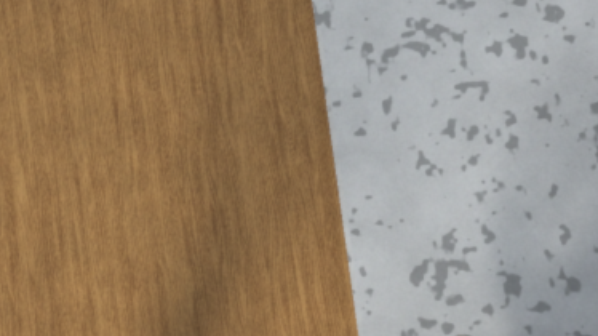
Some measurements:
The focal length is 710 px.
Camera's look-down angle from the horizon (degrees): 85°
